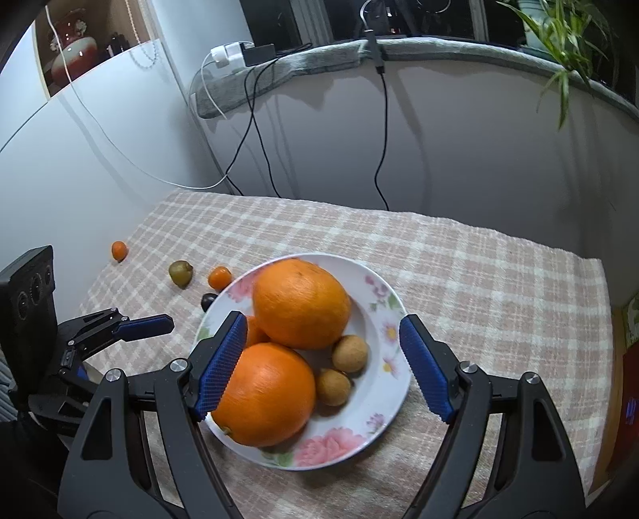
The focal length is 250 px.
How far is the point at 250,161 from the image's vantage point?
55.5 centimetres

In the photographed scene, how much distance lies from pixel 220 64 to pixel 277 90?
15.1cm

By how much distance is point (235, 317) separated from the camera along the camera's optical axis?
0.106 meters

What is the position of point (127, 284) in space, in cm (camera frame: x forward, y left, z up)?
(31.6, 32.5, -5.4)

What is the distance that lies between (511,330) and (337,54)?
401 millimetres

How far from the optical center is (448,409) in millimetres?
58

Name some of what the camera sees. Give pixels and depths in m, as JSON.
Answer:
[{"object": "flowered white plate", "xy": [380, 419], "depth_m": 0.121}]

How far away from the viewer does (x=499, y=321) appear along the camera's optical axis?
0.165 meters

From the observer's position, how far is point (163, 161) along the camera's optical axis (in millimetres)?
476

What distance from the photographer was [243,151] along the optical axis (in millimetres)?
539

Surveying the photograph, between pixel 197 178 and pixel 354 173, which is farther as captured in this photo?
pixel 197 178

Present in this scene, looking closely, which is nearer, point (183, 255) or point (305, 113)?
point (183, 255)

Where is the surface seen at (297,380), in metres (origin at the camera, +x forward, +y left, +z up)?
(0.130, 0.014, -0.075)

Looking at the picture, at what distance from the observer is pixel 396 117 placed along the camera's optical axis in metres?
0.325

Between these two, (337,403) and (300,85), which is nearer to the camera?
(337,403)

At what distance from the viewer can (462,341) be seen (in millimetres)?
166

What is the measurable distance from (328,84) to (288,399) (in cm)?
41.0

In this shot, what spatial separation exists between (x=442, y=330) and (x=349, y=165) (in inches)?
13.80
